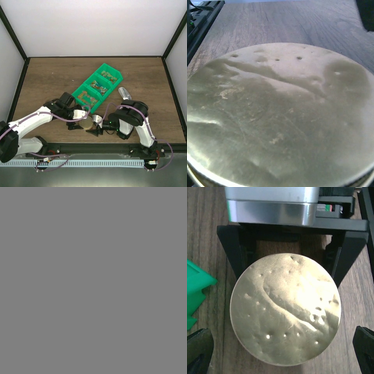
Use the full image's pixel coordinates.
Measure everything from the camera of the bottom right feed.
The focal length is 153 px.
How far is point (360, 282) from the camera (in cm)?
18.2
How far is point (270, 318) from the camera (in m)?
0.111
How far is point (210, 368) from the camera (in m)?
0.166
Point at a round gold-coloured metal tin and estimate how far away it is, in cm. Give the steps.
Position in the image: (285, 311)
Opposite edges: (230, 309), (341, 309)
Size in the image = 341 - 230 = 111 px
True size ~ 8.1 cm
Distance = focal length * true size / size in the image = 153 * 8.1 / 111 = 11.2 cm
